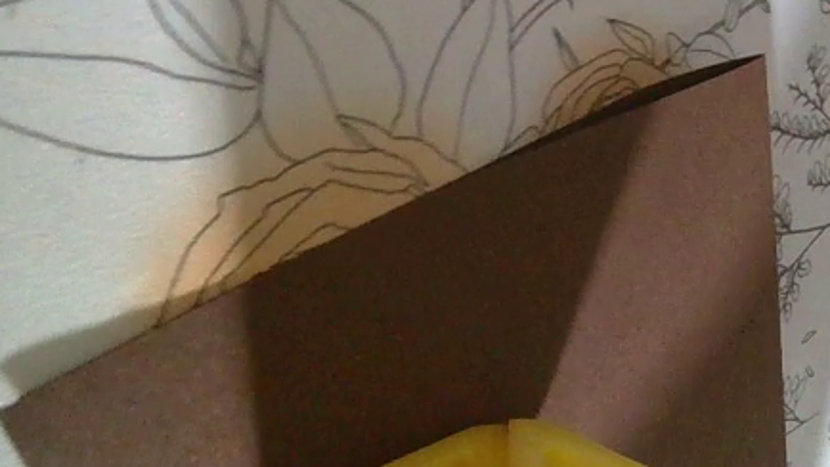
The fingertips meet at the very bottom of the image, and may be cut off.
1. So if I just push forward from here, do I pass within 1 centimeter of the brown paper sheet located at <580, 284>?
no
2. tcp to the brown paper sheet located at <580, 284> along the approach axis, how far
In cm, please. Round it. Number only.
1
